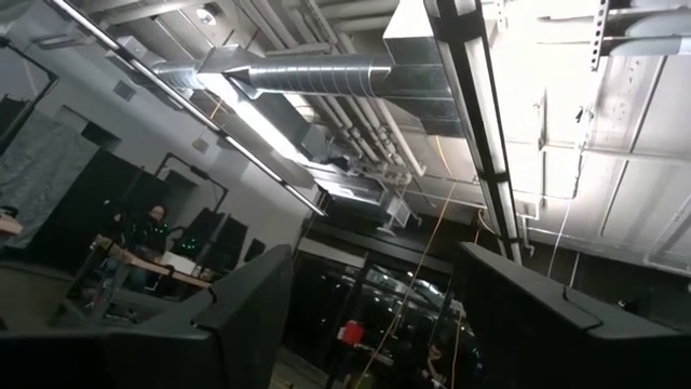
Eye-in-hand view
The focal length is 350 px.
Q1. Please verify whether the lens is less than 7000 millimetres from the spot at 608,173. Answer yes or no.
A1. Yes

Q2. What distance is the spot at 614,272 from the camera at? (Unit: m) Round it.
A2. About 4.16 metres

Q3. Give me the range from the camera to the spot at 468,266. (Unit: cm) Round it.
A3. About 10 centimetres

